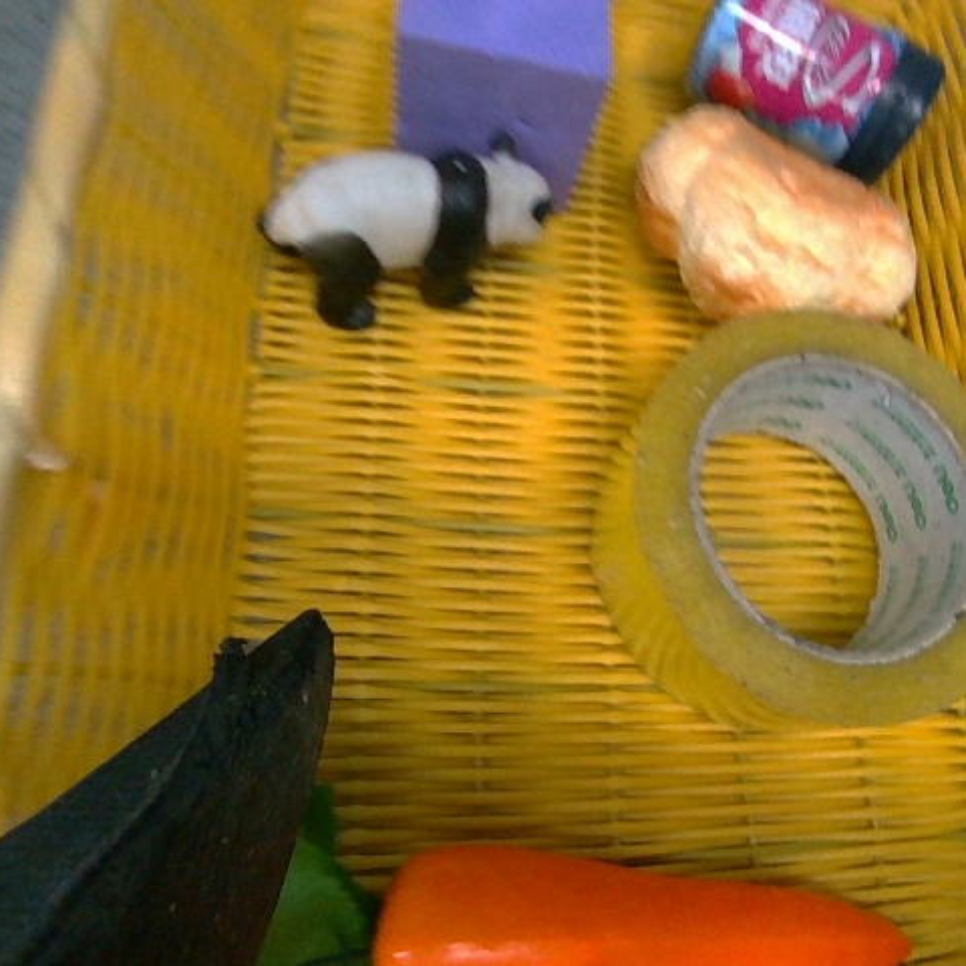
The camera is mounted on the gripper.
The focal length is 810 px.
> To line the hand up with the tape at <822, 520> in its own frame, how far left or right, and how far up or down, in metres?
0.066 right and 0.068 down
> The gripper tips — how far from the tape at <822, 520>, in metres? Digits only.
0.169
